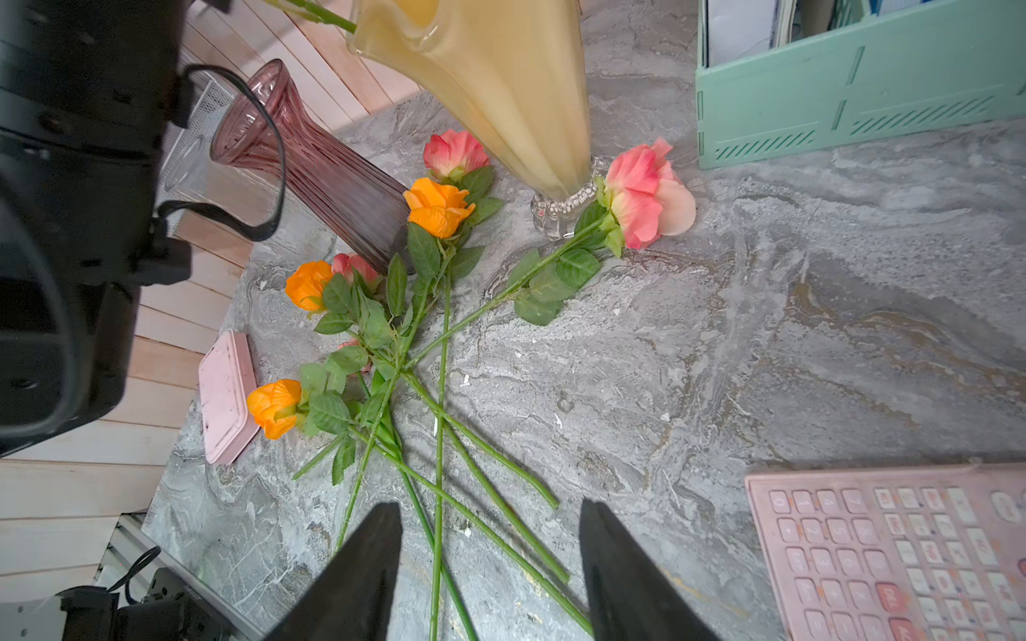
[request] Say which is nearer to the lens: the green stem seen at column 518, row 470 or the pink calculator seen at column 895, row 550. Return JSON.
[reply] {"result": "pink calculator"}
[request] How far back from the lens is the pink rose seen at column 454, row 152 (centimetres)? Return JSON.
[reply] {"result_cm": 42.2}
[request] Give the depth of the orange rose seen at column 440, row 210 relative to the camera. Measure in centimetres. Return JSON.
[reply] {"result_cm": 37.1}
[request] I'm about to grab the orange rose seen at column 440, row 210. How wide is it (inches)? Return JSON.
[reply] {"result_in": 2.4}
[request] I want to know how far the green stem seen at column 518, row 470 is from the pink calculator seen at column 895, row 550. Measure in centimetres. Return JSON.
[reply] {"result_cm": 21.6}
